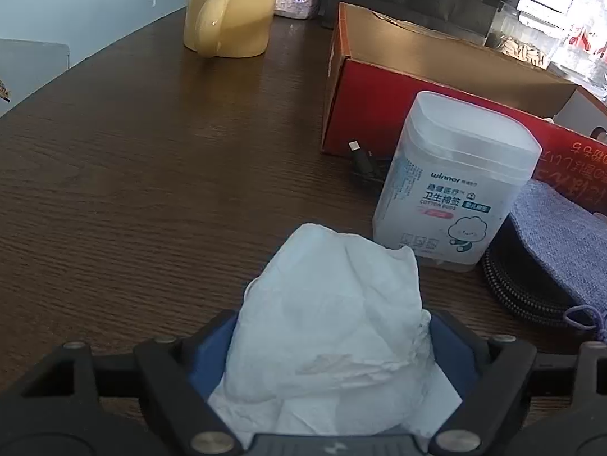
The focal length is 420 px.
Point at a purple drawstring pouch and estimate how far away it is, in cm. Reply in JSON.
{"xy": [603, 263], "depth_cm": 20.4}
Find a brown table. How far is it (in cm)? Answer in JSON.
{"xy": [76, 190], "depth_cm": 20.5}
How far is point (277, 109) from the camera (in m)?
0.33
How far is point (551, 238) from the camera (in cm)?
22.5
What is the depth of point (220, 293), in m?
0.18
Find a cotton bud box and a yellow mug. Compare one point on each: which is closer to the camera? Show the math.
Cotton bud box: at (455, 185), depth ≈ 18.8 cm
Yellow mug: at (230, 16), depth ≈ 37.0 cm
Compare the depths: 18.8 < 37.0
Answer: cotton bud box
